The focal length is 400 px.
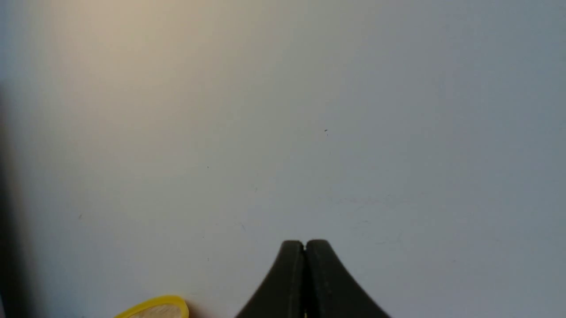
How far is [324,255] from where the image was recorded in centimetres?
10.5

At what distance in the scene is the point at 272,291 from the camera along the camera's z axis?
0.282 feet

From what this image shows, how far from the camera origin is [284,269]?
96 mm

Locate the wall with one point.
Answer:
(265, 132)
